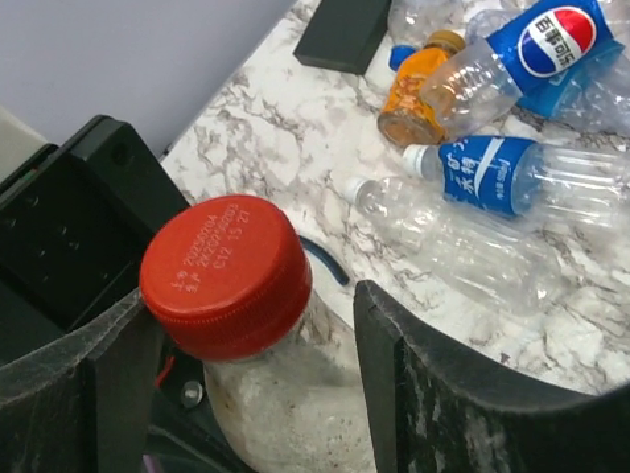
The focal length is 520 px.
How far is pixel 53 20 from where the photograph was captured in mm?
593

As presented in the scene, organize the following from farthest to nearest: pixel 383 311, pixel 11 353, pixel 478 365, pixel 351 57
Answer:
pixel 351 57, pixel 11 353, pixel 383 311, pixel 478 365

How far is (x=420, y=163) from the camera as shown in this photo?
483 mm

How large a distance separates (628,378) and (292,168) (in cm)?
38.4

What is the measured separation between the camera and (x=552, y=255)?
17.15 inches

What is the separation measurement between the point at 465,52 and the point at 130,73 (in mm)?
463

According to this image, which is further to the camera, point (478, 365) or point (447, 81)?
point (447, 81)

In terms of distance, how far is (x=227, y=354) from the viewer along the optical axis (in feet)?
0.386

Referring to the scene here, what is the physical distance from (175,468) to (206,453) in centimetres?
44.7

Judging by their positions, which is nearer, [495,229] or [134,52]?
[495,229]

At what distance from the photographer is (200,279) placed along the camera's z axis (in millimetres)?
114

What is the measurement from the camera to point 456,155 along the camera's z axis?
0.443 metres

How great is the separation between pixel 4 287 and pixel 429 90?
1.223 feet

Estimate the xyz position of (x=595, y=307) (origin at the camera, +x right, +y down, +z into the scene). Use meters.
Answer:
(0.214, 0.054, 0.409)

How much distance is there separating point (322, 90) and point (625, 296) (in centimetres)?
38.8

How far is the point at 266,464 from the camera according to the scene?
0.513 ft

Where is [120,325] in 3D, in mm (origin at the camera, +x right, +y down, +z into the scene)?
(-40, 18, 105)

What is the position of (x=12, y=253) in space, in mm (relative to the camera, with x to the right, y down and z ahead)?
(-97, 5, 160)

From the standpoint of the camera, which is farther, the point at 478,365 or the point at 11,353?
the point at 11,353

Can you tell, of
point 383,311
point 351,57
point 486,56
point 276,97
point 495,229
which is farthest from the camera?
point 276,97

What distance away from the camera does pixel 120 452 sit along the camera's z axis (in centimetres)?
9.4

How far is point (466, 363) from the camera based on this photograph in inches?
3.41

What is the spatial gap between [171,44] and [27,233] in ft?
1.975
